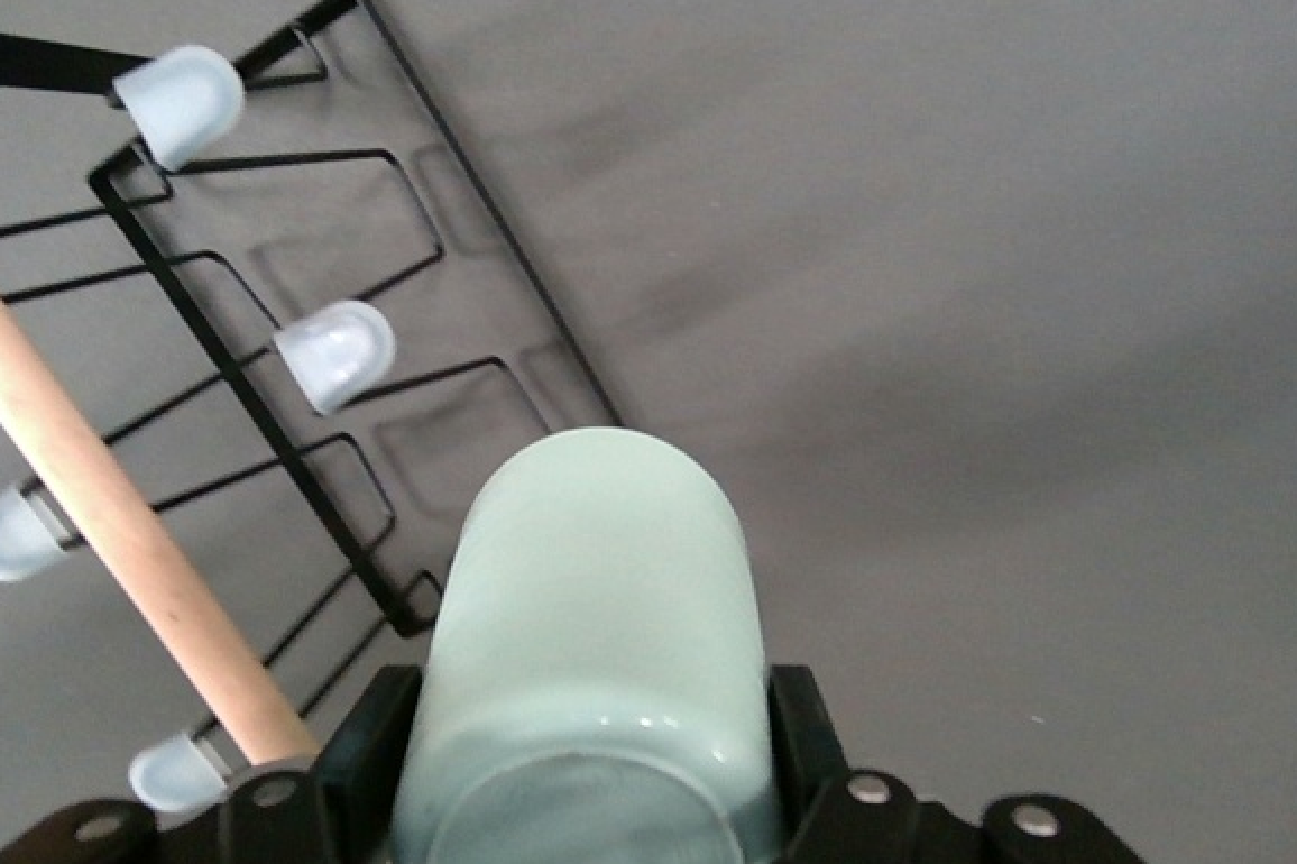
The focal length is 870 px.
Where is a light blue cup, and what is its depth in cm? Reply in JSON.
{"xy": [591, 800], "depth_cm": 11.6}
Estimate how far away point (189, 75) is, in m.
0.178
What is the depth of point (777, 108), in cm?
31.8
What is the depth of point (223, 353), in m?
0.356
